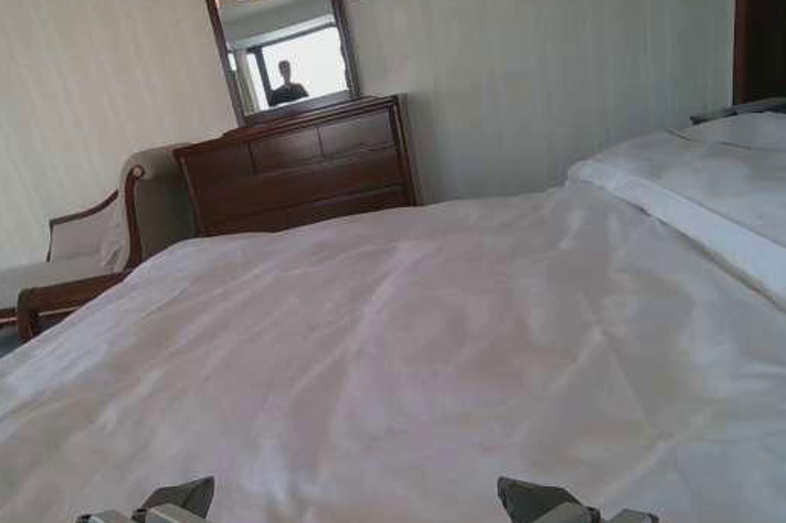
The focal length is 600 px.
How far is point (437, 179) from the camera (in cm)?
331.0
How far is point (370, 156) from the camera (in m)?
2.865
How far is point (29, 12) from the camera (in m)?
3.365
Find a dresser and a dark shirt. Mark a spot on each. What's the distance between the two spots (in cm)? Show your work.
Dresser: pixel (338, 160), depth ≈ 290.4 cm
Dark shirt: pixel (290, 92), depth ≈ 324.0 cm
Gap in the image plane ≈ 54.7 cm
Depth gap = 324.0 - 290.4 = 33.6 cm
Straight-line distance = √(gap in the image plane² + depth gap²) = √(54.7² + 33.6²) = 64.2 cm
